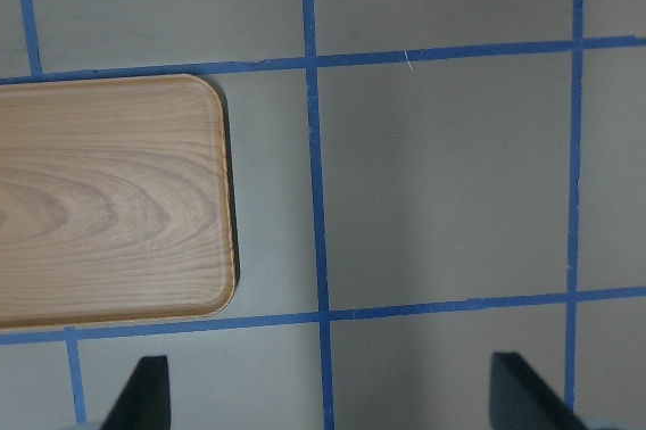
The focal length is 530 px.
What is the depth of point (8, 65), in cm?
46.7
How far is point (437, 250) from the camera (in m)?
0.51
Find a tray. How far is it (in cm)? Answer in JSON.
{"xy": [75, 204], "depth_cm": 48.5}
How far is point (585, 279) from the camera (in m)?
0.51
